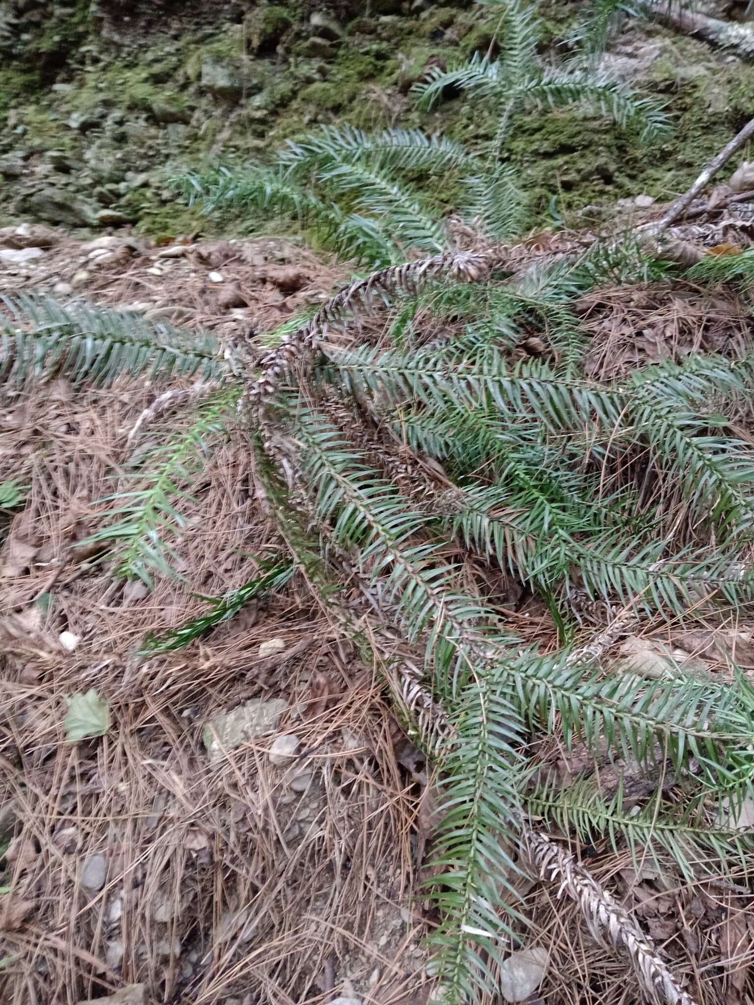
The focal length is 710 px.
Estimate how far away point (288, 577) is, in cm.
69.7
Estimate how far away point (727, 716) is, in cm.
49.3
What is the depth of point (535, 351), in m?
0.829
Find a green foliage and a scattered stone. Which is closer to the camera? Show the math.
Green foliage: at (161, 495), depth ≈ 55.7 cm
Scattered stone: at (241, 725), depth ≈ 64.2 cm
Depths: 55.7 < 64.2
Closer to the camera: green foliage
